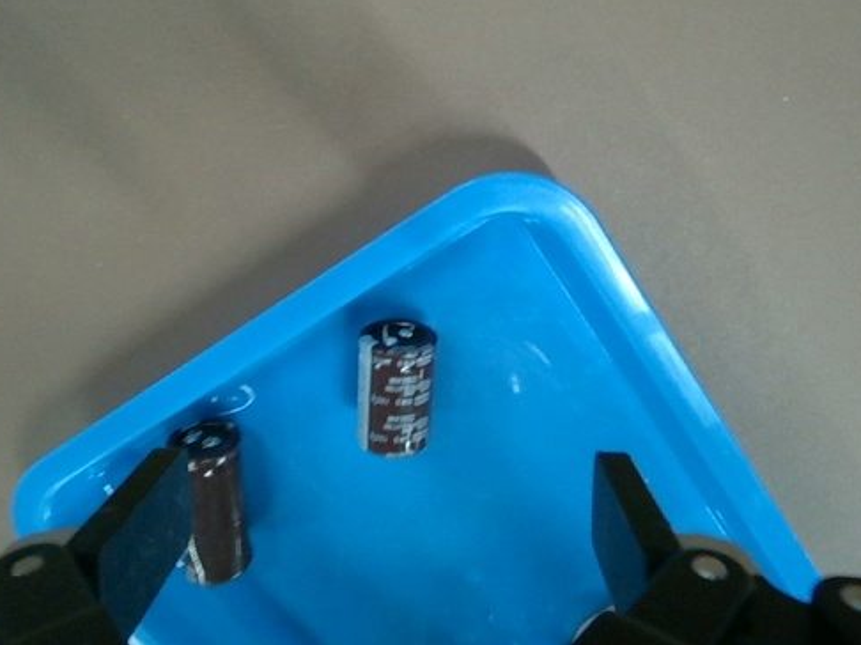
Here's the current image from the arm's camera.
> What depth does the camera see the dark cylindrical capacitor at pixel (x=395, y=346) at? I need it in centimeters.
25 cm
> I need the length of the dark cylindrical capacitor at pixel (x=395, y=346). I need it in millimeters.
52 mm
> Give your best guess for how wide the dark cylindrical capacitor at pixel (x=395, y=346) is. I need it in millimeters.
27 mm
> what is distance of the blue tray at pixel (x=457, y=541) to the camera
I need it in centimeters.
31 cm
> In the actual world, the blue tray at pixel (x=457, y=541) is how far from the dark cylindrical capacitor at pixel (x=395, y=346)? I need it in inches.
5 in
